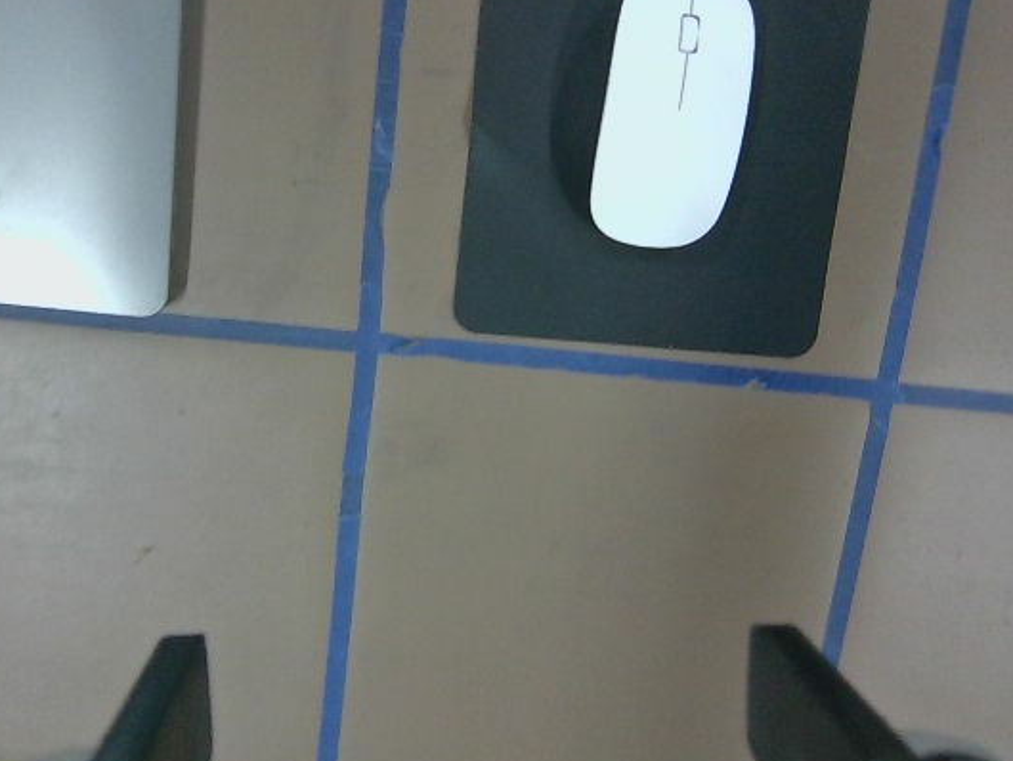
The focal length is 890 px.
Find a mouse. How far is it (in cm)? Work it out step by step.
Pixel: (677, 102)
Edge pixels: (604, 97), (747, 122)
Size in pixels = sqrt((747 - 604)**2 + (122 - 97)**2) = 145 px
Real size ~ 6.0 cm
Distance = focal length * real size / size in pixels = 890 * 6.0 / 145 = 36.8 cm
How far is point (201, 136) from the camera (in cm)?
38.2
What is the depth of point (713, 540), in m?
0.421
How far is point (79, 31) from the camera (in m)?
0.368
